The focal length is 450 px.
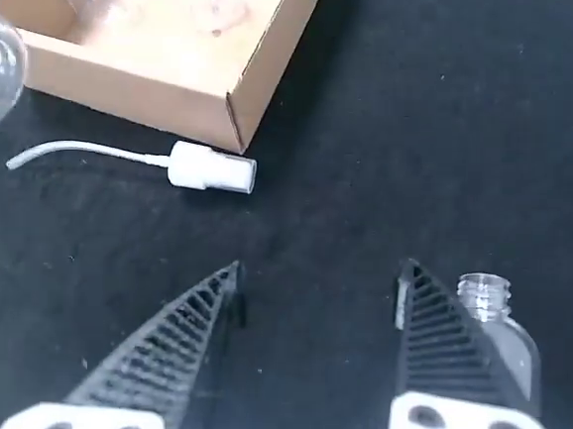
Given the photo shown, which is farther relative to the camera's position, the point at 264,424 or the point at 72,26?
the point at 72,26

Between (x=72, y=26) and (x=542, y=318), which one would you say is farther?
(x=72, y=26)

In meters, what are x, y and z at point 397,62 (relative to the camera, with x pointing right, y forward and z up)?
(0.063, 0.257, 0.086)

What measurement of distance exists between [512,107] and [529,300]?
0.336 feet

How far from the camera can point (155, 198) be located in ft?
0.770

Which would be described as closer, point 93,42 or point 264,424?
point 264,424

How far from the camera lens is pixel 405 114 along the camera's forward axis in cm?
24.5

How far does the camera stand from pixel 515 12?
0.265 metres

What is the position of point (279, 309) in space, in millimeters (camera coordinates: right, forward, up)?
(-4, 212, -45)

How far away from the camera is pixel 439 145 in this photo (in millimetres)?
237

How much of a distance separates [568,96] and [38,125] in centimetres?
29.4

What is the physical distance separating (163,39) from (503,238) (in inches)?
8.73

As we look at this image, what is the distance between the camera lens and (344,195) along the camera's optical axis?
0.230m

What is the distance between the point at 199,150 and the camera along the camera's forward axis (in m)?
0.226

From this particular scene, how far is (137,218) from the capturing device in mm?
231

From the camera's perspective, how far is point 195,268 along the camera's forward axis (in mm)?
220

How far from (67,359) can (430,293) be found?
0.174 m

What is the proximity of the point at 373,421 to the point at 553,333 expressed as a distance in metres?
0.088

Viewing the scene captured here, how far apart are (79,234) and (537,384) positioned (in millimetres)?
220

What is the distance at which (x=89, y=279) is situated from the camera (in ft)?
0.726

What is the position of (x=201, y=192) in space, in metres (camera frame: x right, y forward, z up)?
(-0.045, 0.235, 0.011)
